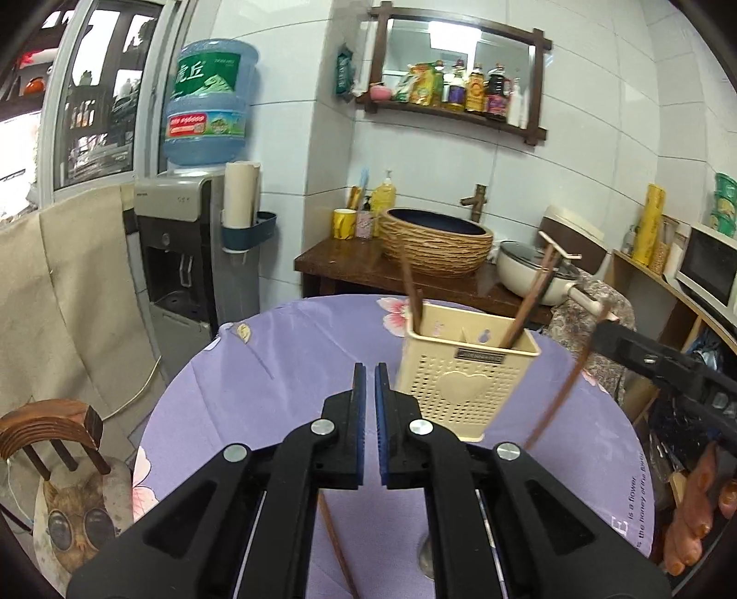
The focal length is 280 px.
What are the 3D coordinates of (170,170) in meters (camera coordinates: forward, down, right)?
(0.642, -0.388, -0.602)

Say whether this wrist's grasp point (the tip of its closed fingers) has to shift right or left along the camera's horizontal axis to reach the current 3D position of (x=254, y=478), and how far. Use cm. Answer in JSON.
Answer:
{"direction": "left", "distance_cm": 3.2}

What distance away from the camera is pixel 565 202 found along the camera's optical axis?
94.9 centimetres

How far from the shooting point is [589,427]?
0.315m

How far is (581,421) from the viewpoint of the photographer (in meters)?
0.329

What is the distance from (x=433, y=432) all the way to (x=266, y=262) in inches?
37.11

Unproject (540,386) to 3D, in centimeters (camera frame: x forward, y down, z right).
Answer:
(41.2, 15.5, 30.0)

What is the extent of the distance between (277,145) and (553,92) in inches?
44.18

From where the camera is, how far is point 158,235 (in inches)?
24.98

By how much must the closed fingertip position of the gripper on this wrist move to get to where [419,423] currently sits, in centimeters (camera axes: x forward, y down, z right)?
(-5.1, 0.3, 1.6)

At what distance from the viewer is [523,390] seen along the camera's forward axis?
0.407 metres

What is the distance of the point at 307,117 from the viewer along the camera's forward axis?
2.262ft

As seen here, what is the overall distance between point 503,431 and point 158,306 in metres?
0.994

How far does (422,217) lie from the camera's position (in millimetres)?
1033

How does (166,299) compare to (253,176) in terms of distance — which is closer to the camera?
(253,176)

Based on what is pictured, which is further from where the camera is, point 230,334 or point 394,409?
point 230,334

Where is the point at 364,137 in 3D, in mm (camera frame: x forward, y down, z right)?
(1044, -667, -18)

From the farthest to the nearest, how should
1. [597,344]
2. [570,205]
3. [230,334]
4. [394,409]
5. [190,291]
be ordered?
[570,205] → [190,291] → [230,334] → [597,344] → [394,409]

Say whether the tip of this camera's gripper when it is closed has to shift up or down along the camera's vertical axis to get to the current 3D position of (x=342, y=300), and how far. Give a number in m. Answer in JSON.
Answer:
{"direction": "up", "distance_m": 0.031}

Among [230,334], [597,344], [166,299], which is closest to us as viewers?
[597,344]

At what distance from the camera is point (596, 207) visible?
2.982ft

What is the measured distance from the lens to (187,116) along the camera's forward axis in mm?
509

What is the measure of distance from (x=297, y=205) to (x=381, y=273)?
333mm

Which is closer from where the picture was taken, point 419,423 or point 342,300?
point 419,423

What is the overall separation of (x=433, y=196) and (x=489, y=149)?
31.8 centimetres

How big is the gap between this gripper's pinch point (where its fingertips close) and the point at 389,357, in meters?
0.339

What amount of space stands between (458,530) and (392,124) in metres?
1.220
